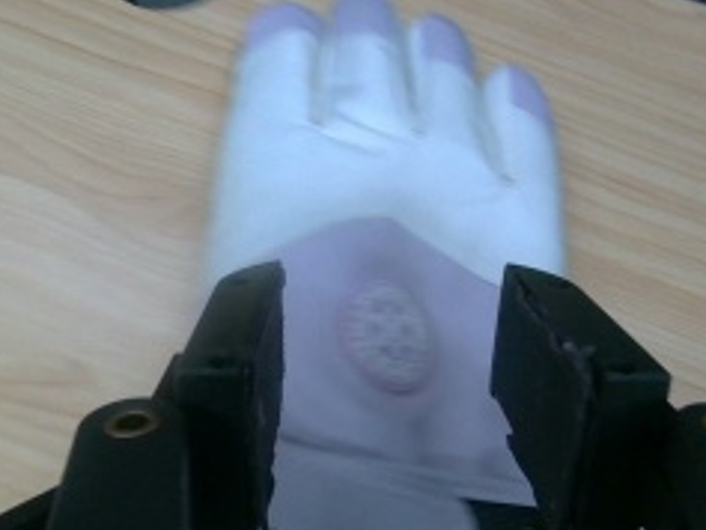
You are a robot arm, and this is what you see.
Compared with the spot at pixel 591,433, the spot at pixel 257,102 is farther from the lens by thirteen centimetres.
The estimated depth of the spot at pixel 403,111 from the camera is twenty centimetres.
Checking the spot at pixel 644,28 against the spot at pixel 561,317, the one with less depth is the spot at pixel 561,317.
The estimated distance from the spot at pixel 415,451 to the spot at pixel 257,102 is eleven centimetres.
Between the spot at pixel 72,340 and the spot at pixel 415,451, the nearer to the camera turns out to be the spot at pixel 415,451.
